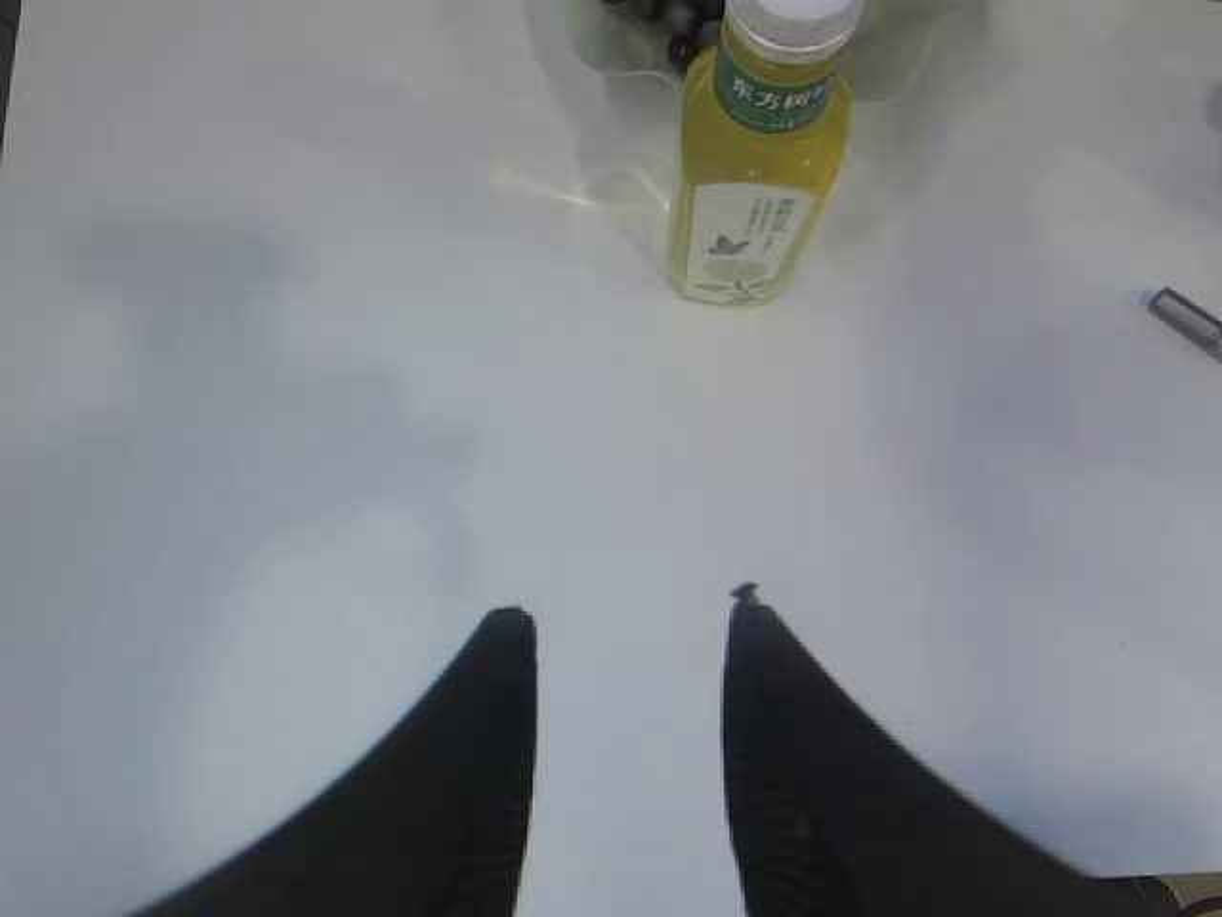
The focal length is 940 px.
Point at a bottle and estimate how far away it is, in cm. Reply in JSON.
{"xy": [766, 96], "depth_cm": 30.5}
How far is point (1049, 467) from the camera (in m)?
0.44
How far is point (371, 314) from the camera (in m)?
0.47
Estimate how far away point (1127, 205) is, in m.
0.47
